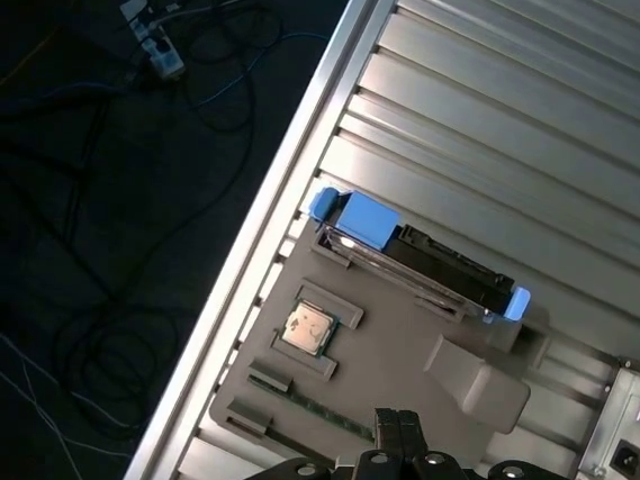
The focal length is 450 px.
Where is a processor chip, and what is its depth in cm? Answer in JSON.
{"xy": [308, 325], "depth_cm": 35.2}
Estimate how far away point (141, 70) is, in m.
1.170
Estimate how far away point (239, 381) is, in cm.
35.8
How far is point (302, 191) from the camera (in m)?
0.374
